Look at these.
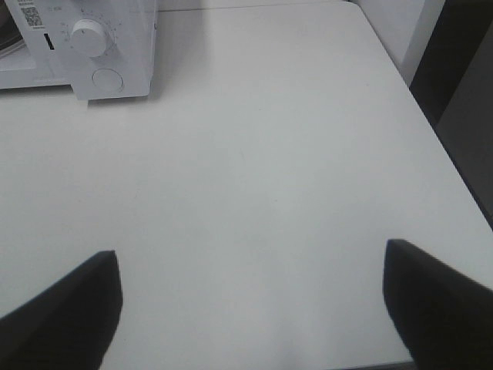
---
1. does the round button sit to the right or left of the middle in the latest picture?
left
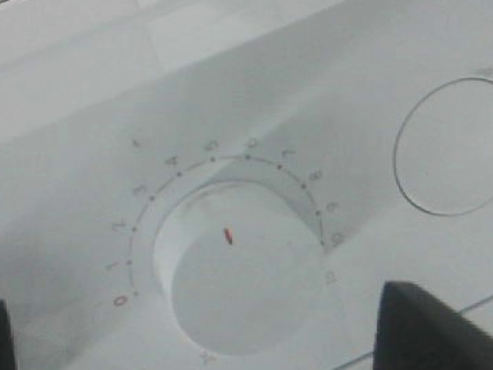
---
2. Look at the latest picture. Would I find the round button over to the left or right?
right
